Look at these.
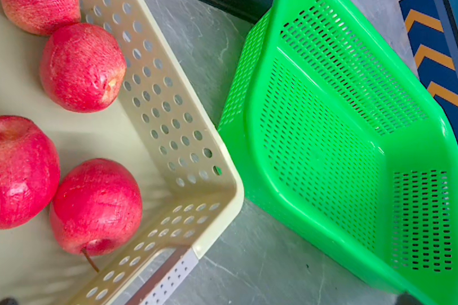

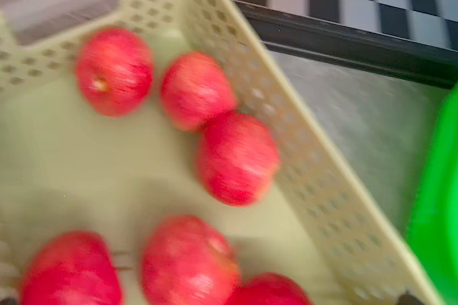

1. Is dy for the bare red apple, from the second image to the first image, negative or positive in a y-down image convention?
Positive
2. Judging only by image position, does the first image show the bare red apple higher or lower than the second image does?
Lower
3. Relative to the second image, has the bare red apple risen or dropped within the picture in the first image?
Dropped
